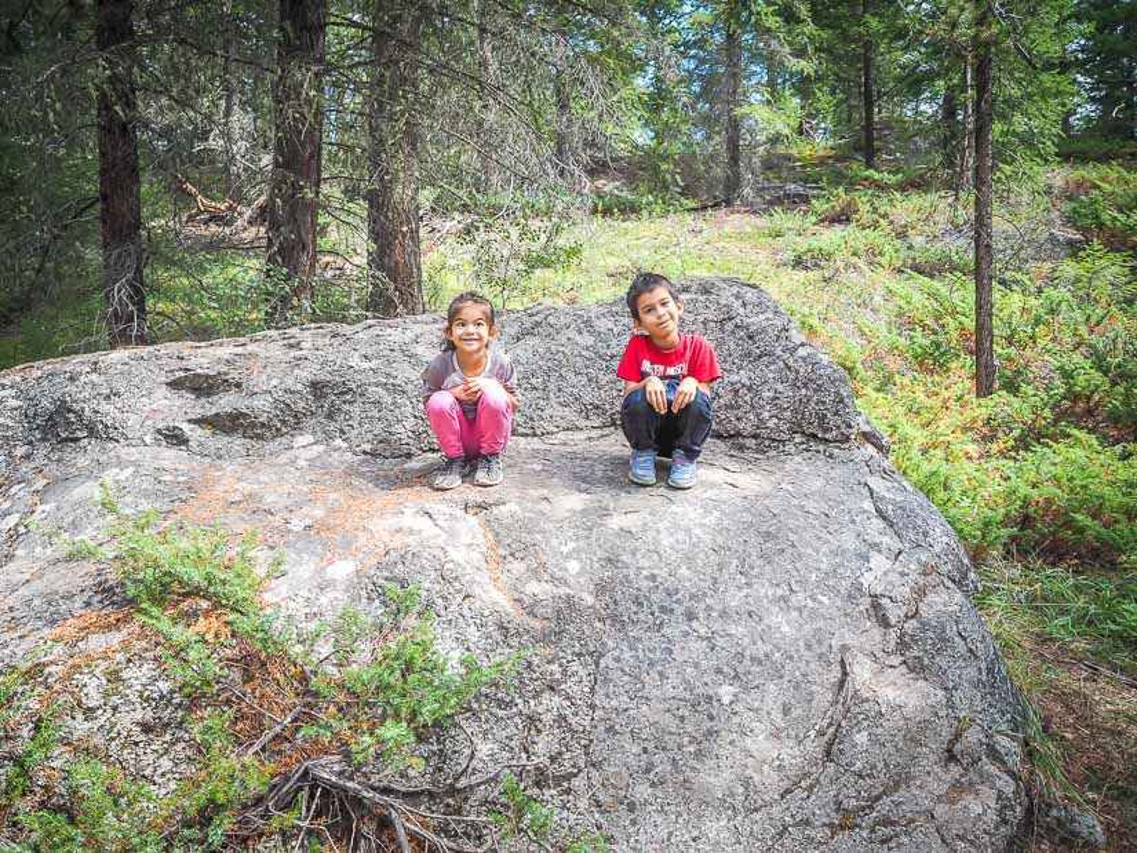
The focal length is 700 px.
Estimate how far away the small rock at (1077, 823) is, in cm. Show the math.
Endpoints: (1039, 814), (1106, 838)
True size ≈ 30.9 cm
Size in pixels = √((1106 − 1039)² + (838 − 814)²) = 71 px
Depth = focal length × true size / size in pixels = 700 × 30.9 / 71 = 304.6 cm
